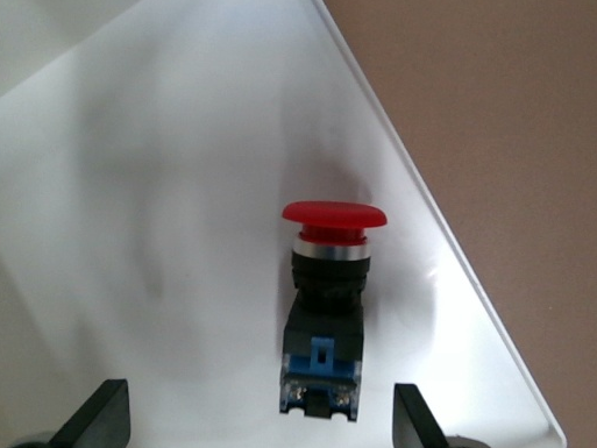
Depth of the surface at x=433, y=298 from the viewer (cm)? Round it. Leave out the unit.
19

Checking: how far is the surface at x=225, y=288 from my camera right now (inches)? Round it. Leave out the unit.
8

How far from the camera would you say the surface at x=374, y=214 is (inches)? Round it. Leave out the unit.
6

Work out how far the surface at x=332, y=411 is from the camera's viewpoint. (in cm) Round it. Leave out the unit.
17

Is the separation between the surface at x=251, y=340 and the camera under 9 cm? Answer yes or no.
No.

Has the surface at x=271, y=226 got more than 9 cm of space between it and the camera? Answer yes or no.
Yes.

